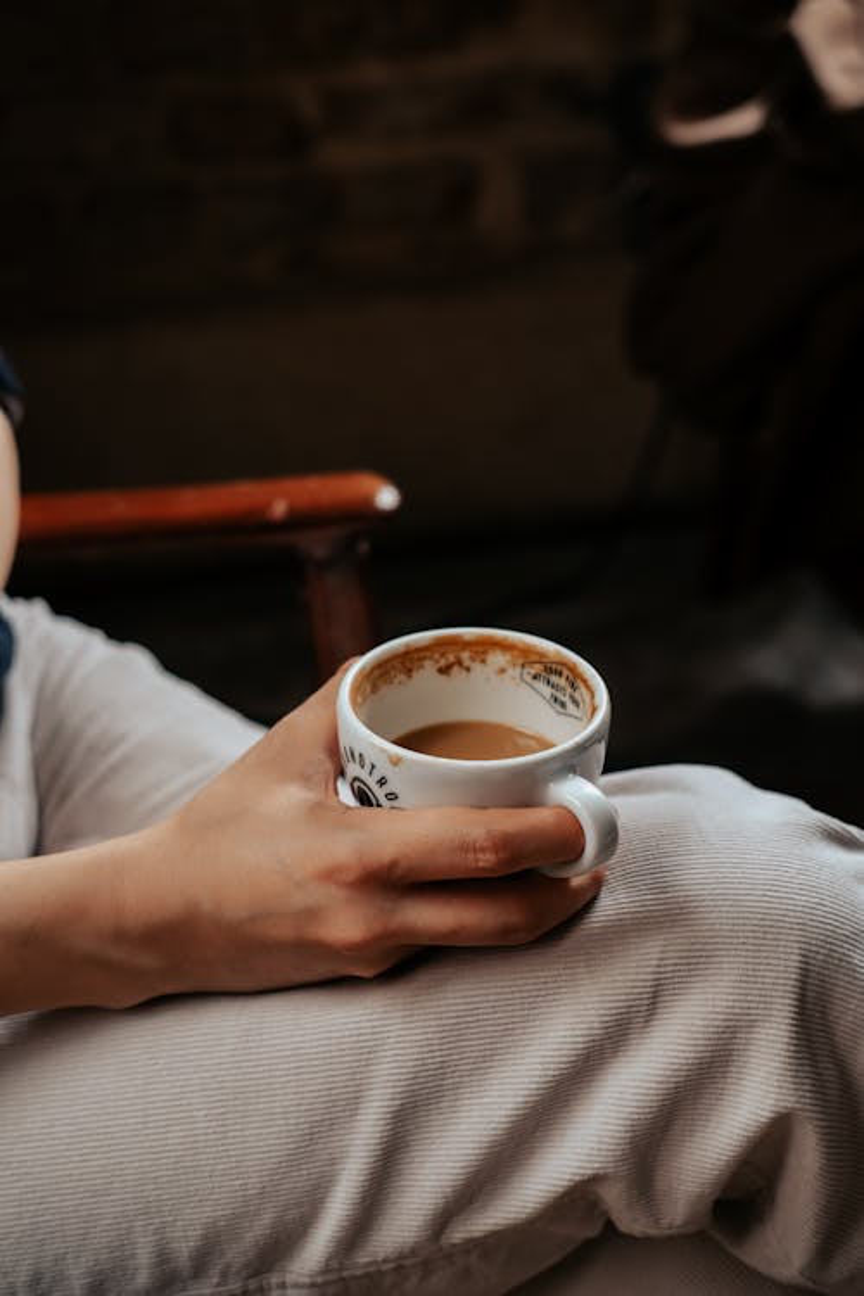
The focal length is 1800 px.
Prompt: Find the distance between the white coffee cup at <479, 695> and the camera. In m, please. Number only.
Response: 0.623

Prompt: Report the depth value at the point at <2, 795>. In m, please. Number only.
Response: 0.713

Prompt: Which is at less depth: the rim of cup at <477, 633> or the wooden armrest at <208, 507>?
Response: rim of cup

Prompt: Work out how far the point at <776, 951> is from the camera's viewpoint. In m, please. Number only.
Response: 0.585

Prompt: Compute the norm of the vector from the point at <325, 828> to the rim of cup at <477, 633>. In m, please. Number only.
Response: 0.089

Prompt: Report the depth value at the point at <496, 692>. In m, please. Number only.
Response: 0.620

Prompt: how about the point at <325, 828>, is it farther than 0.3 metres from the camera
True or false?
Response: true

